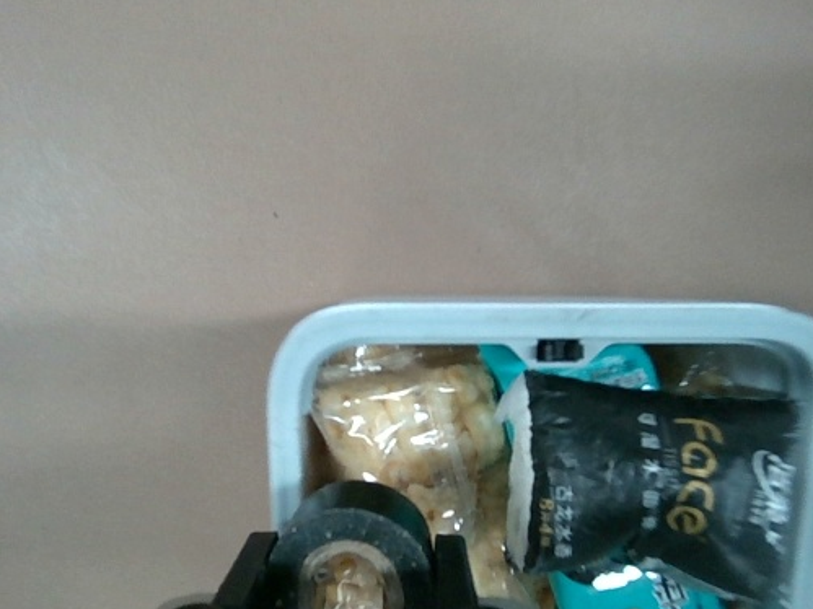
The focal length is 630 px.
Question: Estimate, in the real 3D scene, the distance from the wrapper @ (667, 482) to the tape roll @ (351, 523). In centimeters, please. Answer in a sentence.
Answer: The wrapper @ (667, 482) and the tape roll @ (351, 523) sit about 8.3 centimeters from each other.

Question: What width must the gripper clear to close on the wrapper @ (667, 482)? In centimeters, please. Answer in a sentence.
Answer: The true width of the wrapper @ (667, 482) is 4.7 centimeters.

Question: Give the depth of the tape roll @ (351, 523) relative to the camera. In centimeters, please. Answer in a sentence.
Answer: The z-distance from the camera to the tape roll @ (351, 523) is 14.2 centimeters.

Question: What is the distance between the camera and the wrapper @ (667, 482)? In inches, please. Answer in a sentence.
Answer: The camera is separated from the wrapper @ (667, 482) by 6.4 inches.

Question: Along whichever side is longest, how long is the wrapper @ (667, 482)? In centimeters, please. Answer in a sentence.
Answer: At its longest, the wrapper @ (667, 482) measures roughly 7.7 centimeters.

